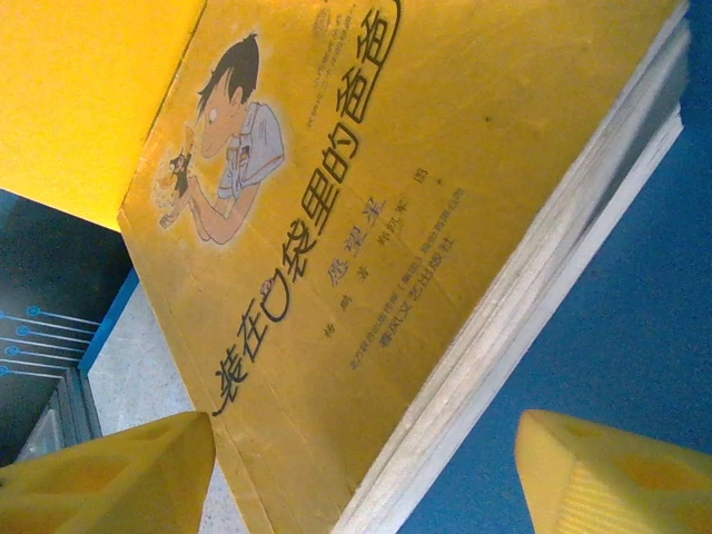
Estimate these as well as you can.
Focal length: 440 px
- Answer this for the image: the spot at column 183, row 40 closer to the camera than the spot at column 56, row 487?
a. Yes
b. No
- b
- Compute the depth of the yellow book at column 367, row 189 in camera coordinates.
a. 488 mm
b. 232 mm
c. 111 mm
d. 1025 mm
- c
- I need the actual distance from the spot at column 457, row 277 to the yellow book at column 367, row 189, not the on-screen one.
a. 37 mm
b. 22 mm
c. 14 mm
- a
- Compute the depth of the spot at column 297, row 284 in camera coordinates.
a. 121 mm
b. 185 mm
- a
